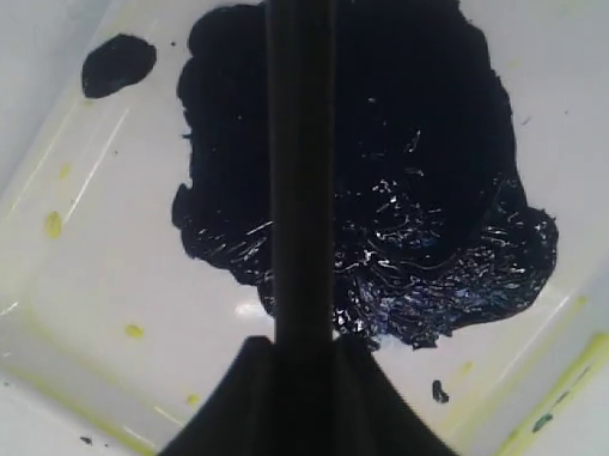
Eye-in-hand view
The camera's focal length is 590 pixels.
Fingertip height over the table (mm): 88
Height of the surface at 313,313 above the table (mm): 101
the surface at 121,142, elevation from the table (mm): 0
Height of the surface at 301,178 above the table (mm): 102
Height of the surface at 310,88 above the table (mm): 104
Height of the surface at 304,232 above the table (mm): 101
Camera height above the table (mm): 196
